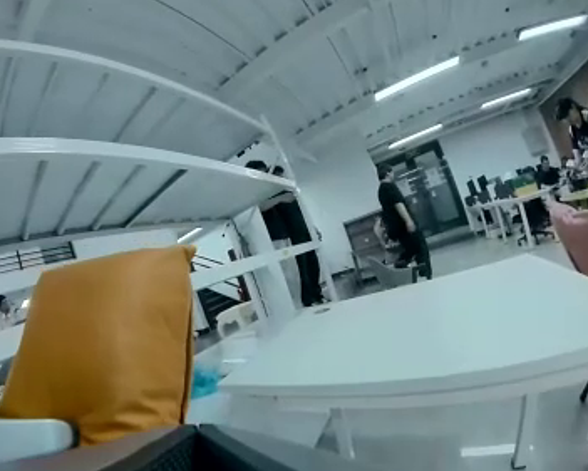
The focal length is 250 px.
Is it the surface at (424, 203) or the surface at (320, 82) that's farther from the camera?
the surface at (424, 203)

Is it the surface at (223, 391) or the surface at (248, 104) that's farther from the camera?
the surface at (248, 104)

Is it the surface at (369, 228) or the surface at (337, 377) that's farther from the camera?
the surface at (369, 228)

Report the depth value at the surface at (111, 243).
3.57 meters

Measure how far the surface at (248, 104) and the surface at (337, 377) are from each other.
3.36 meters

